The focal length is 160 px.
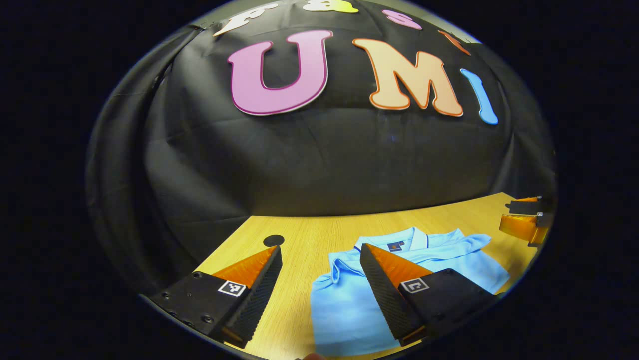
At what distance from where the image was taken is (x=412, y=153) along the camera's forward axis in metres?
0.366

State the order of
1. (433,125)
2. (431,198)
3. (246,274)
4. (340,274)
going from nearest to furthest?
(246,274) < (340,274) < (433,125) < (431,198)

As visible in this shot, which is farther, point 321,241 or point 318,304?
point 321,241

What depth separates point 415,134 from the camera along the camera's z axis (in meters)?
0.348

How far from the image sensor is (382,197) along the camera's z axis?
41.6 centimetres

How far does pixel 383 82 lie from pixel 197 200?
0.682m

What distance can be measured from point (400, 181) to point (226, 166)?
49.5 centimetres

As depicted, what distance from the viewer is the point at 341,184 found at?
1.357 ft

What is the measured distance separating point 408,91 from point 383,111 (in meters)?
0.110

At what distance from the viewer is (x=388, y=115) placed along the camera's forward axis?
341mm

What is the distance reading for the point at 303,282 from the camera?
0.224 m

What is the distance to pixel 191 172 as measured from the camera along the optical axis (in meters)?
0.396

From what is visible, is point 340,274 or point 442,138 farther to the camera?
point 442,138

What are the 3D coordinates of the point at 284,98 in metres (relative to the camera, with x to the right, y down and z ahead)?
(-0.088, -0.241, 0.340)

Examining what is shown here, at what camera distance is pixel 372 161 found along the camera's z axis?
0.385 meters

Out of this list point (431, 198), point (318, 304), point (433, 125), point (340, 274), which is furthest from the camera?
point (431, 198)

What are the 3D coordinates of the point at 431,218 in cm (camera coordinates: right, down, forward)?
(32.4, 11.2, 37.0)

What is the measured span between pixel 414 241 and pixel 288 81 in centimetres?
52.1

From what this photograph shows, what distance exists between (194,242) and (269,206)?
1.243 ft

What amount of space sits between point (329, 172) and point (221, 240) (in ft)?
1.518

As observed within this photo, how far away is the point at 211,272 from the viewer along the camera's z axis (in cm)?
22.5

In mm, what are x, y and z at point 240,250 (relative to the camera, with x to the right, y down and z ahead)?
(-186, 177, 315)

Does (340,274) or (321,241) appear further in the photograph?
(321,241)
